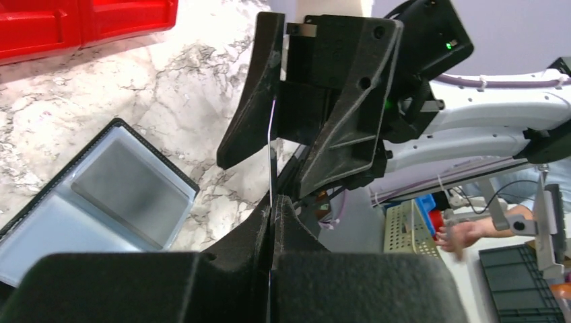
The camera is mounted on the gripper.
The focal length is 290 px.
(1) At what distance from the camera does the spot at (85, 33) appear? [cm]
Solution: The spot at (85, 33) is at a depth of 21.8 centimetres.
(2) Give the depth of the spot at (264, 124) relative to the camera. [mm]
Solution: From where the picture was taken, the spot at (264, 124) is about 225 millimetres away.
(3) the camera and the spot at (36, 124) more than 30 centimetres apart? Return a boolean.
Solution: false
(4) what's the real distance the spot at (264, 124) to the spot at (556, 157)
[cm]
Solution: The distance of the spot at (264, 124) from the spot at (556, 157) is about 43.9 centimetres.
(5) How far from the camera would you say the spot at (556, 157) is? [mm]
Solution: The depth of the spot at (556, 157) is 410 millimetres.
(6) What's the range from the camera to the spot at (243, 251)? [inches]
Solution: In camera coordinates, the spot at (243, 251) has a depth of 3.1 inches.
